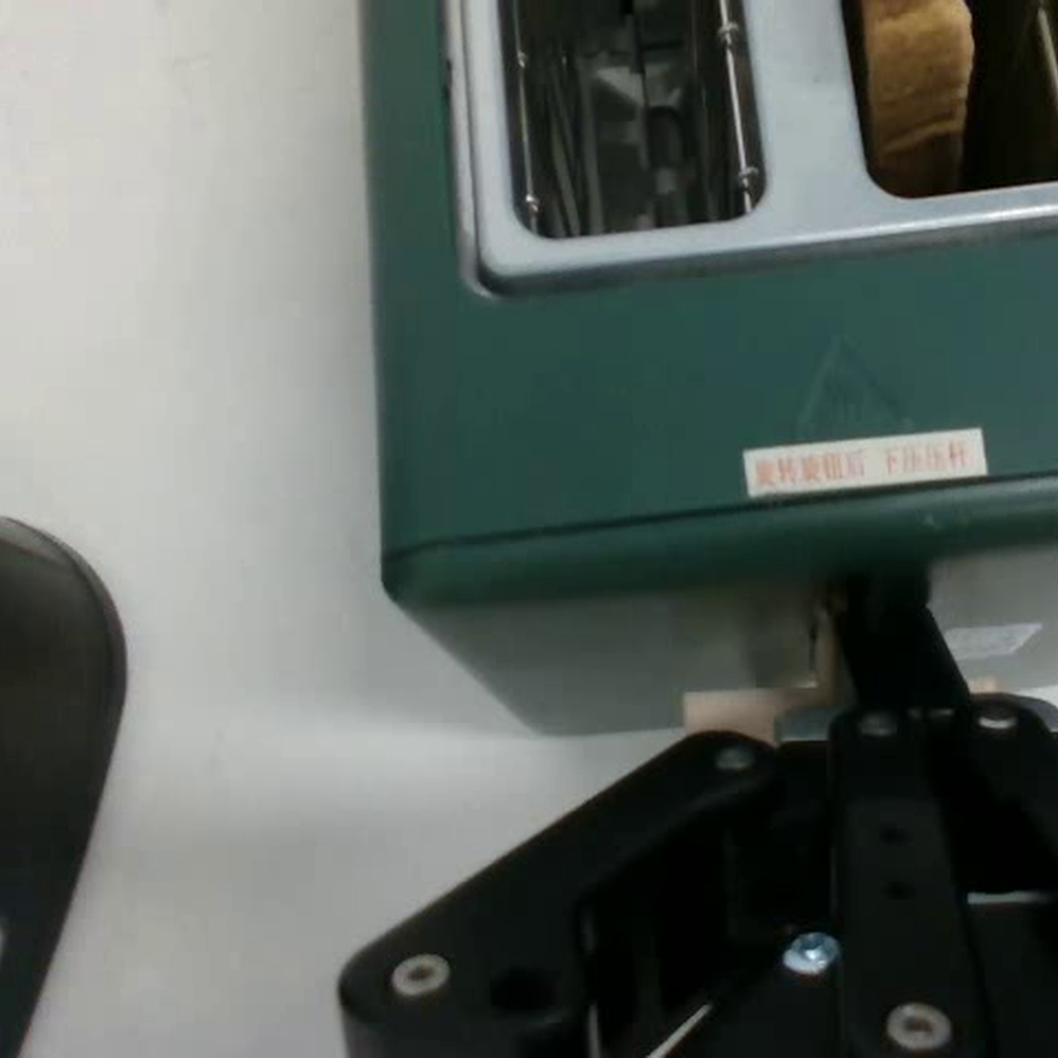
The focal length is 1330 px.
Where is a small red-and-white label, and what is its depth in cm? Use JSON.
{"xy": [867, 466], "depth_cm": 15.6}
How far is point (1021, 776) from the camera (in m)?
0.135
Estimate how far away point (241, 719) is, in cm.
31.3
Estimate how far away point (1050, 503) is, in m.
0.155
